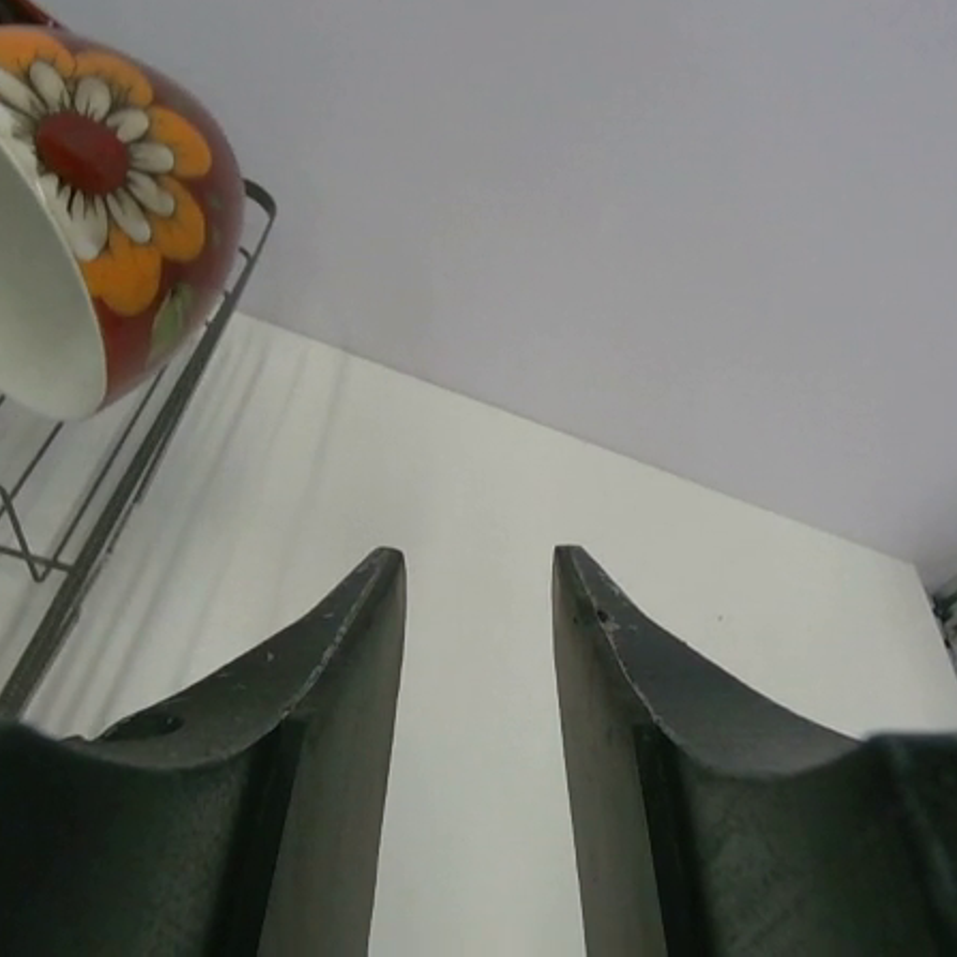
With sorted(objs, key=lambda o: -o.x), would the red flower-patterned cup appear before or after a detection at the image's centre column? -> after
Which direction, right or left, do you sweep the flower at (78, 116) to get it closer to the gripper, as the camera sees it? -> right
